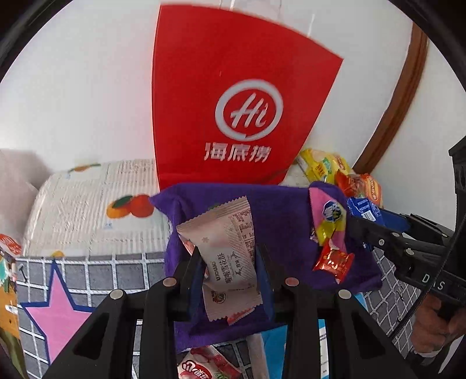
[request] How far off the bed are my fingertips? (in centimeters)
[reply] 10.5 centimeters
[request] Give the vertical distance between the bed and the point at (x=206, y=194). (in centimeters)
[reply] 2.8 centimeters
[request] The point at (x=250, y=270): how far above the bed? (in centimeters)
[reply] 11.9 centimeters
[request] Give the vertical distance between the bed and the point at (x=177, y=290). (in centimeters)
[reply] 13.9 centimeters
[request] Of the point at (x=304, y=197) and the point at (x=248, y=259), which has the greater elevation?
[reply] the point at (x=248, y=259)
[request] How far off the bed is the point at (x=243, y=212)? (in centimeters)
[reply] 13.2 centimeters
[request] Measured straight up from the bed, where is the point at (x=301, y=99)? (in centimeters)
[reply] 18.9 centimeters
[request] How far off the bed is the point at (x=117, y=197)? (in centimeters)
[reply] 0.0 centimeters
